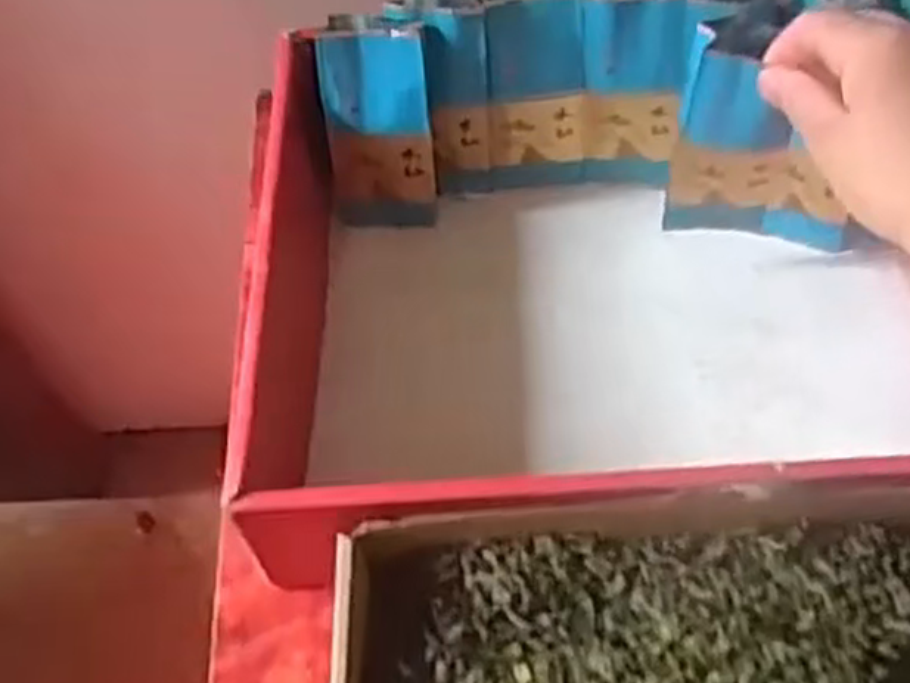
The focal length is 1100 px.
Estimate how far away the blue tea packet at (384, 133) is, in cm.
61.5
